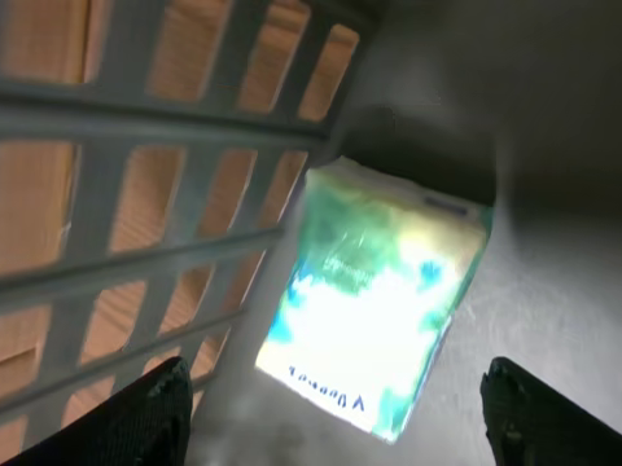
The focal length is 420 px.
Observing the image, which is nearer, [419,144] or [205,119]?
[205,119]

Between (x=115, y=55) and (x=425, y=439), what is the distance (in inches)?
5.79

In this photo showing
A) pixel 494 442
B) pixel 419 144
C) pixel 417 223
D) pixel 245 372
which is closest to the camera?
pixel 494 442

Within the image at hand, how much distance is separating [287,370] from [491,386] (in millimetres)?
68

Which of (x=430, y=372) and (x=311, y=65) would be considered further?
(x=430, y=372)

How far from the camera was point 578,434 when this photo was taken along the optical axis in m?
0.061

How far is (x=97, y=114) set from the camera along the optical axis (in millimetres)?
69

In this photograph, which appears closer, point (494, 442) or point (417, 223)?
point (494, 442)

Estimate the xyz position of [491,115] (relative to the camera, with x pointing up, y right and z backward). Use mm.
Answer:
(32, 50, -113)

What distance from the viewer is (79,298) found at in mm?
90

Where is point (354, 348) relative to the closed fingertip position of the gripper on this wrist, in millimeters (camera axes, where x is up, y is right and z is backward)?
(0, 8, -26)

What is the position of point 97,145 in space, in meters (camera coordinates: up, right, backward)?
(0.015, -0.036, -0.072)

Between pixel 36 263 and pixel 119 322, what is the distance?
3.2 cm

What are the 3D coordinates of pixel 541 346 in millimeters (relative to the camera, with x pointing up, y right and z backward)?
(-34, 68, -120)

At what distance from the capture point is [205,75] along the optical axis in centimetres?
8.0

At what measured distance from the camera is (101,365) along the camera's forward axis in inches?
4.35

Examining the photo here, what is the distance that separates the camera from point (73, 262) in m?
0.084

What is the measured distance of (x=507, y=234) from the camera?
11.8 cm

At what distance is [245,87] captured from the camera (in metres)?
0.090

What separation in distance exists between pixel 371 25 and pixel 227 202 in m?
0.059

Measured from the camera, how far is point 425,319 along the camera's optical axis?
11.0 cm

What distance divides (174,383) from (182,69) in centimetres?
6.4

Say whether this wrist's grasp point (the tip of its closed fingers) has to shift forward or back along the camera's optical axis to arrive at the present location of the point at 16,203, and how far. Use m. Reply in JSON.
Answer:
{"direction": "back", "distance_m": 0.027}

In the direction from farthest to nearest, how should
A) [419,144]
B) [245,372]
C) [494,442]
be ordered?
1. [245,372]
2. [419,144]
3. [494,442]

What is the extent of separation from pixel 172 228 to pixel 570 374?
4.61 inches

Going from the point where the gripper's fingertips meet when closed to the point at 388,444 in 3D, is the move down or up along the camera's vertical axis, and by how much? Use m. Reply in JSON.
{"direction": "down", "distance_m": 0.045}

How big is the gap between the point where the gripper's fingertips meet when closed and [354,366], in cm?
3.0
